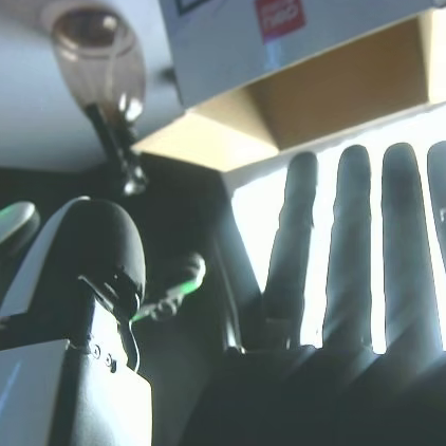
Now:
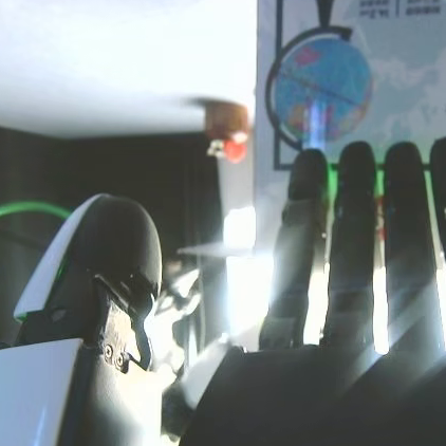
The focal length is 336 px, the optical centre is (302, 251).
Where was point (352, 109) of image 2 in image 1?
out of view
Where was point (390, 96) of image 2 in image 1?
out of view
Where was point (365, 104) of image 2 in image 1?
out of view
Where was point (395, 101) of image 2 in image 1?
out of view
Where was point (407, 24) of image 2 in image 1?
out of view
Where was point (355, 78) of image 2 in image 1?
out of view
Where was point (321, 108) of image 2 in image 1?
out of view
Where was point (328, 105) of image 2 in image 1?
out of view
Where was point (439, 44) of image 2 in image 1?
out of view
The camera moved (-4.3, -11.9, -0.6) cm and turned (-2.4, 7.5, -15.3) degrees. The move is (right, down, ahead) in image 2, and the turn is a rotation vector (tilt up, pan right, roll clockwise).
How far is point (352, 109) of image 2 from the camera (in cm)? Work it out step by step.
In image 1: out of view, so can't triangulate
Estimated depth: about 17.3 cm
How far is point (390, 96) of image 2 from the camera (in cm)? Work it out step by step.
In image 1: out of view, so can't triangulate
Estimated depth: about 16.9 cm
